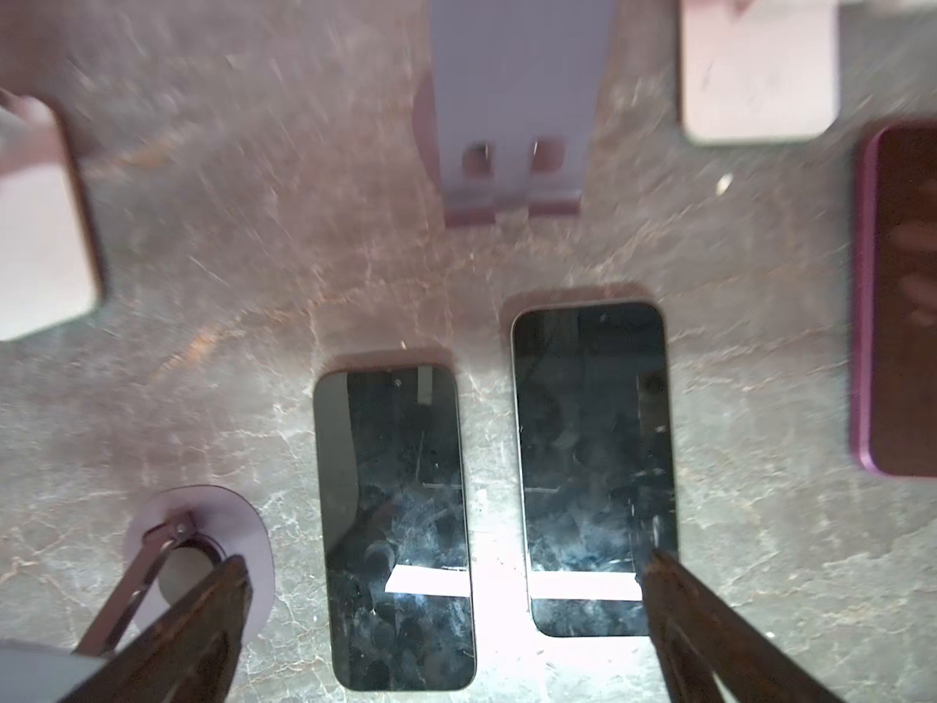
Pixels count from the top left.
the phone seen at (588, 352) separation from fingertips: 12.1 cm
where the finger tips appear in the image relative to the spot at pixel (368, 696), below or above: above
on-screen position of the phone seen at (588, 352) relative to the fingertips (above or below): above
